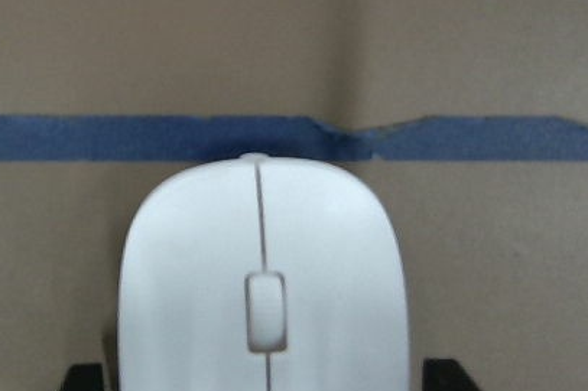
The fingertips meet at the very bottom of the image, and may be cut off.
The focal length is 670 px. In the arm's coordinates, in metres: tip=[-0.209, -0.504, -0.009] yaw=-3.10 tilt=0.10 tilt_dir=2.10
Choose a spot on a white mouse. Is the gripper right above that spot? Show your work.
White mouse: at (263, 364)
Spot straight below the gripper: (260, 388)
Error right in the picture: about -0.002 m
Error up in the picture: about 0.020 m
Picture right, in the arm's axes = (cos(yaw), sin(yaw)) = (cos(-3.10), sin(-3.10)) = (-0.999, -0.042)
Picture up, in the arm's axes = (-sin(yaw), cos(yaw)) = (0.042, -0.999)
Move = error right * picture right + error up * picture up = -0.002 * (-0.999, -0.042) + 0.020 * (0.042, -0.999) = (0.003, -0.020) m
Target = tip + move = (-0.209, -0.504) + (0.003, -0.020) = (-0.206, -0.524) m
Length of the move = sqrt(0.003^2 + (-0.020)^2) = 0.02022 m
Lined up (within 0.02 m)? 0.02022 >= 0.02, so no
